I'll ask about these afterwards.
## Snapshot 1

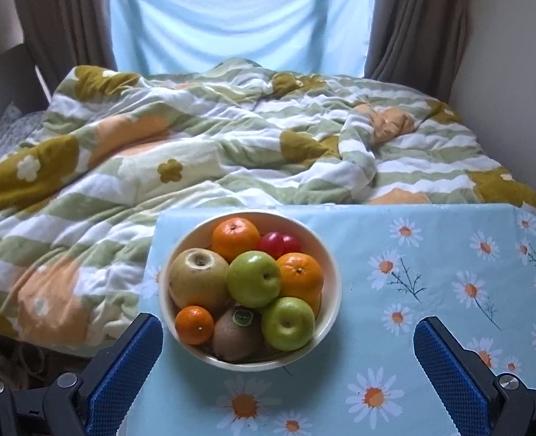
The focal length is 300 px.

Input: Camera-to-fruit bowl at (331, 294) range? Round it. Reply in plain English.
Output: The range from the camera to the fruit bowl at (331, 294) is 31 cm.
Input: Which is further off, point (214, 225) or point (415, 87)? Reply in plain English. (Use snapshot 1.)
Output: Between point (214, 225) and point (415, 87), the one lying at greater depth is point (415, 87).
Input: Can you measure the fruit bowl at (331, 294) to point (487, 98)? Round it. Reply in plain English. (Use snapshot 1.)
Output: From the fruit bowl at (331, 294) to point (487, 98) it is 125 cm.
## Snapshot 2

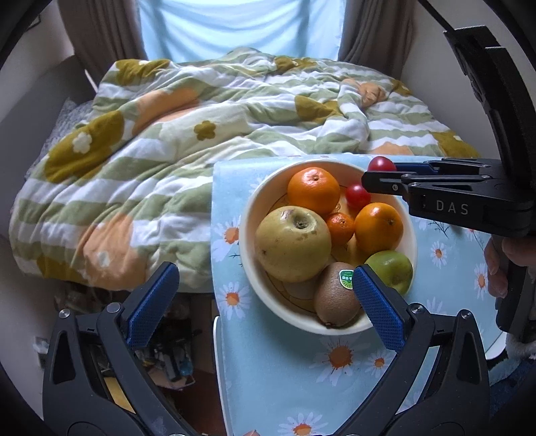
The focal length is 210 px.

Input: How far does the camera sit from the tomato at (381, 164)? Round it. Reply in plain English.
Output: The distance from the camera to the tomato at (381, 164) is 16 cm.
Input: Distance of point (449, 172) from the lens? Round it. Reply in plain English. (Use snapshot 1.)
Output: Measured from the camera, point (449, 172) is 76 cm away.
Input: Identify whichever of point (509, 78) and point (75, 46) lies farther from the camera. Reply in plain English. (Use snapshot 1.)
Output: Of point (509, 78) and point (75, 46), the one with the larger depth is point (75, 46).
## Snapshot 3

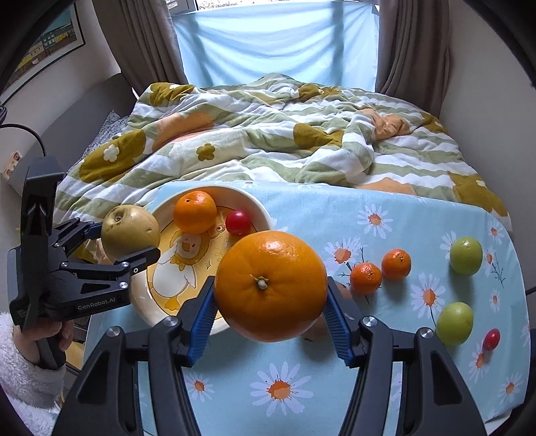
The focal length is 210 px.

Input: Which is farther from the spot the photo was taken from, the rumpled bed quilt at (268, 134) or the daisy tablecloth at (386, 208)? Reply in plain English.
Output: Measured from the camera, the farther of the rumpled bed quilt at (268, 134) and the daisy tablecloth at (386, 208) is the rumpled bed quilt.
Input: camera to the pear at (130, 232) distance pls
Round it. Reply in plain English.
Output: Looking through the camera, the pear at (130, 232) is about 17 cm away.
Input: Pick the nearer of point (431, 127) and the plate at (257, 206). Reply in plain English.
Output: Depth-wise, of point (431, 127) and the plate at (257, 206), the nearer is the plate at (257, 206).
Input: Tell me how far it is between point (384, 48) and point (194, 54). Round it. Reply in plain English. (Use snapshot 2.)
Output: The straight-line distance between point (384, 48) and point (194, 54) is 129 cm.
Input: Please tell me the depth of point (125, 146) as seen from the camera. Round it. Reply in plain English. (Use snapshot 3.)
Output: The distance from the camera to point (125, 146) comes out to 63 cm.
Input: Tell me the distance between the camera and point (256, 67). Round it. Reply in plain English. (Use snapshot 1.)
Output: Point (256, 67) lies at roughly 119 cm from the camera.
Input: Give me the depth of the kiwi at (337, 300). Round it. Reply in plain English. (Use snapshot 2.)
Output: The z-distance from the camera to the kiwi at (337, 300) is 15 cm.
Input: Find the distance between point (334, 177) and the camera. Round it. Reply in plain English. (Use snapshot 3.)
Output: The camera depth at point (334, 177) is 48 cm.
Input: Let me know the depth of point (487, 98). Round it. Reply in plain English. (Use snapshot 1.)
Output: Point (487, 98) lies at roughly 97 cm from the camera.
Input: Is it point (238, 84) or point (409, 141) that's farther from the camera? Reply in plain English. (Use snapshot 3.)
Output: Between point (238, 84) and point (409, 141), the more distant from the lens is point (238, 84).
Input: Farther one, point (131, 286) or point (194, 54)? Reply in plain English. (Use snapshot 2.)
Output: Between point (194, 54) and point (131, 286), the one that lies farther from the camera is point (194, 54).
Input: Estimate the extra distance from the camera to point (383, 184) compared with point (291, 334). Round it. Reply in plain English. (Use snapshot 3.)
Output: Along the optical axis, point (383, 184) is offset behind point (291, 334) by 40 cm.
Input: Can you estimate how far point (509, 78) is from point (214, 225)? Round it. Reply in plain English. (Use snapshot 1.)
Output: A string stretched from point (214, 225) to point (509, 78) would measure 124 cm.
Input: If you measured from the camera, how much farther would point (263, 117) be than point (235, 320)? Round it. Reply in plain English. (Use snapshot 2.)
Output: Subtracting the depth of point (235, 320) from that of point (263, 117) gives 43 cm.
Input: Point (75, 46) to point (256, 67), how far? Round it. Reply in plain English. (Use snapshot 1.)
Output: The segment joining point (75, 46) and point (256, 67) has a length of 89 cm.
